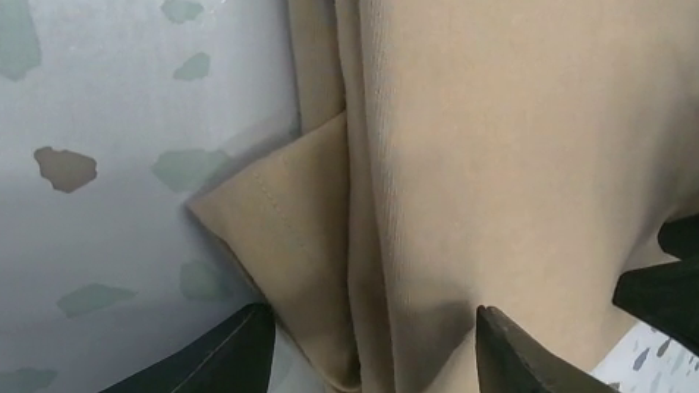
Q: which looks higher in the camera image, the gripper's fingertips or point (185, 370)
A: the gripper's fingertips
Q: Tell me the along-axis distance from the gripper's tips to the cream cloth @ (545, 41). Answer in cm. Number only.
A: 6
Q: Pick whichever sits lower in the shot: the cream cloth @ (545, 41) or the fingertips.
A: the fingertips
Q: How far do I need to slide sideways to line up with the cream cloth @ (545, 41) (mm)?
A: right: 48
